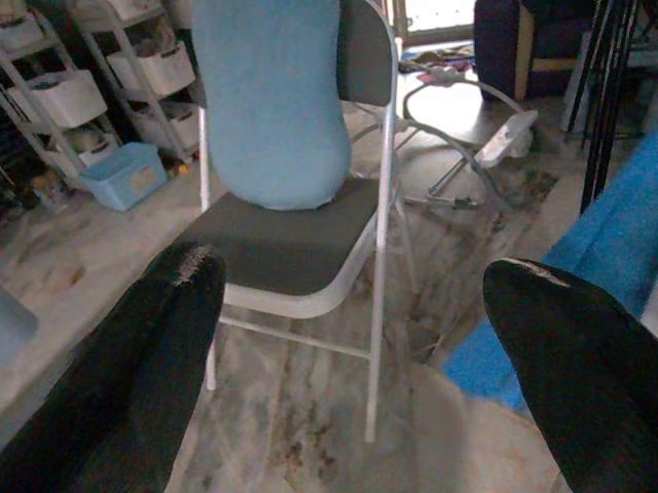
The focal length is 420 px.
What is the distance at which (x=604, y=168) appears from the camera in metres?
0.848

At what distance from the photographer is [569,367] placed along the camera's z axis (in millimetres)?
72

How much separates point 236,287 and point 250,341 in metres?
0.471

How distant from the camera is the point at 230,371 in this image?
3.311 feet

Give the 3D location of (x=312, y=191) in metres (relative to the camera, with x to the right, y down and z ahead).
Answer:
(-0.037, -0.096, 0.748)

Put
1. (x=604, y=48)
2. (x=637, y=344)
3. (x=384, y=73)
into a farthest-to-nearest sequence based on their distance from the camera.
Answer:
1. (x=604, y=48)
2. (x=384, y=73)
3. (x=637, y=344)

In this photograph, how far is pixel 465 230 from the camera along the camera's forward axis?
4.058 ft

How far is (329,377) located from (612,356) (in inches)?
36.57

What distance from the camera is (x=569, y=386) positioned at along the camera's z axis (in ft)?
0.237

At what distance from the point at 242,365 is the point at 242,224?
0.414 meters

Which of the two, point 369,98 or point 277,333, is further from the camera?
point 277,333

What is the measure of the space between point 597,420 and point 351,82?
27.78 inches

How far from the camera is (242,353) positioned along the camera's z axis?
3.424ft

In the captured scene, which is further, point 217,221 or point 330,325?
point 330,325

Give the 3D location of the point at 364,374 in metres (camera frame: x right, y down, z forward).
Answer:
(0.070, 0.288, 0.936)

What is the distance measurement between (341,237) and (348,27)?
13.53 inches

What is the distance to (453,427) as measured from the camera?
32.01 inches

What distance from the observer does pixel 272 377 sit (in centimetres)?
97.5

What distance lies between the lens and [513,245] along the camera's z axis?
45.43 inches

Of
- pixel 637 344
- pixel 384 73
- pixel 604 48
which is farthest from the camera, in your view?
pixel 604 48

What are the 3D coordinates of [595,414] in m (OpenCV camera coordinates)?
(0.042, 0.027, 0.066)

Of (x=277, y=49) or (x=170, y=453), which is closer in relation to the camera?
(x=170, y=453)

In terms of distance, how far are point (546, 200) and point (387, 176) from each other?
792 mm
